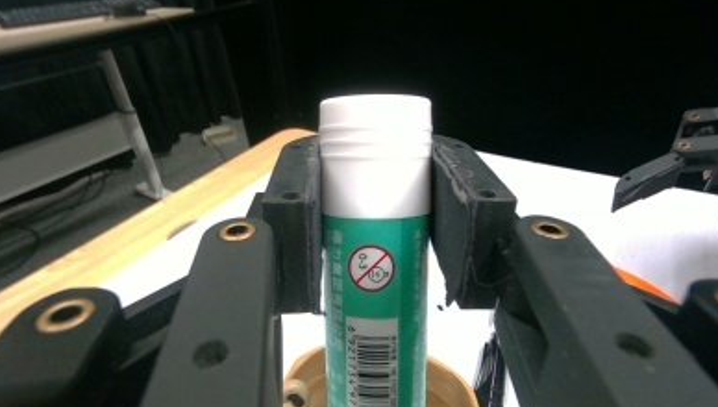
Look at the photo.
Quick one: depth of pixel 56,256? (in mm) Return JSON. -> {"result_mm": 1428}
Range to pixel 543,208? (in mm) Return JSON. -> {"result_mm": 370}
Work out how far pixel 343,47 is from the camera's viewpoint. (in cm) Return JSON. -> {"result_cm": 125.1}
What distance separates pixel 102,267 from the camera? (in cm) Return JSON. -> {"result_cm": 35.1}
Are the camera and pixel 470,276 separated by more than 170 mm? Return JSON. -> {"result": false}
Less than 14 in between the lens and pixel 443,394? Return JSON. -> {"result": true}
